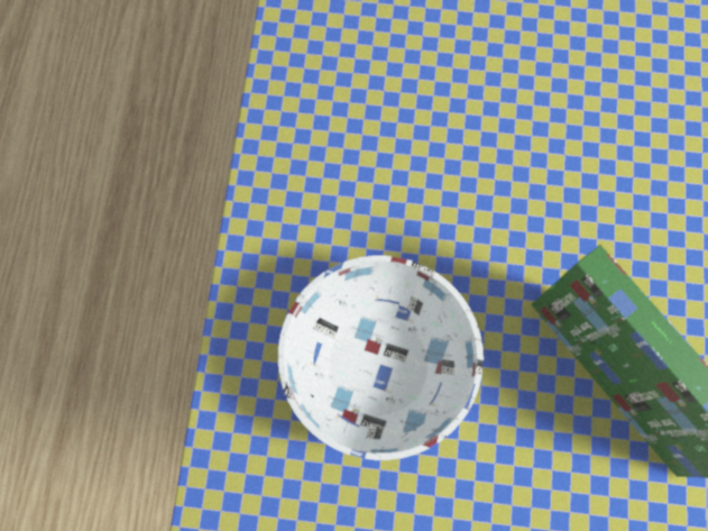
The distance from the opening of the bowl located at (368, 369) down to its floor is 6.2 centimetres.
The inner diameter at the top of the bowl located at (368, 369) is 14.8 centimetres.
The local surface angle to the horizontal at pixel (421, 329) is 38°.
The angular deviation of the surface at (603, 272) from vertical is 90°.
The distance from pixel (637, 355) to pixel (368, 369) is 21.6 centimetres.
